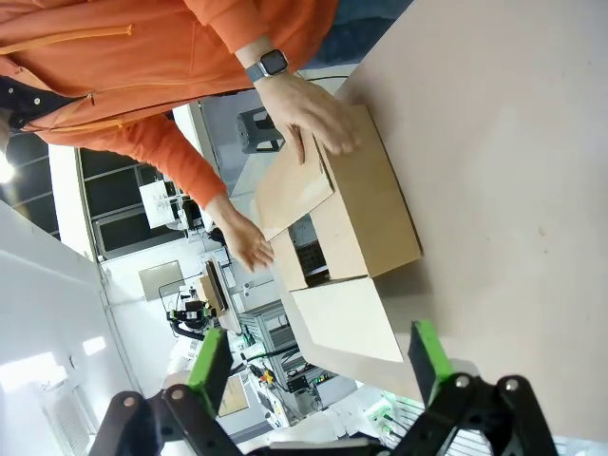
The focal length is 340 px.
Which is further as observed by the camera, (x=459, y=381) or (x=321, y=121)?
(x=321, y=121)

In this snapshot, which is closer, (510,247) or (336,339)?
(510,247)

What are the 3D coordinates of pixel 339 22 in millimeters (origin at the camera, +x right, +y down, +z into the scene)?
(73, -456, 632)

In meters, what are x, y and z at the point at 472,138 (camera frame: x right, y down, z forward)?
(0.193, -0.114, 0.355)

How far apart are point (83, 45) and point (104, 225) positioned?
5.977 metres

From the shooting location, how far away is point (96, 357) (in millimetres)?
3779

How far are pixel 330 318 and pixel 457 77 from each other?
451 mm

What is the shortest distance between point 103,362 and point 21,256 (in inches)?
81.01

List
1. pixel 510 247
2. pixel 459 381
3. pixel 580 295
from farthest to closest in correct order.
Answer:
pixel 510 247 → pixel 580 295 → pixel 459 381

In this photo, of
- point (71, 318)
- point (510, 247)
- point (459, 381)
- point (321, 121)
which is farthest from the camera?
point (71, 318)

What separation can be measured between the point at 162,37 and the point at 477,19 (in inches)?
17.05

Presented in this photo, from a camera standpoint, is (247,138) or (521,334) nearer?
(521,334)

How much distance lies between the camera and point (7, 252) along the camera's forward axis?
2291 mm

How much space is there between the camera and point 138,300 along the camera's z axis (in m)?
5.313

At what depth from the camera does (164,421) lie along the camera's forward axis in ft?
0.306

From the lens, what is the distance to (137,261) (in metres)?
5.441

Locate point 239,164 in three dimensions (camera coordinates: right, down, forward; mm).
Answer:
(-770, -852, 3958)

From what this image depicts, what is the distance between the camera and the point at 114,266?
209.32 inches

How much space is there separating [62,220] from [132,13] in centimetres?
619.4

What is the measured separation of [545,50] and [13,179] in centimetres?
732.0

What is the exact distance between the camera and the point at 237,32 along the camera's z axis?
15.55 inches

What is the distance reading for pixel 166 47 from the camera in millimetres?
447

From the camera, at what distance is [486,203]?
363 mm
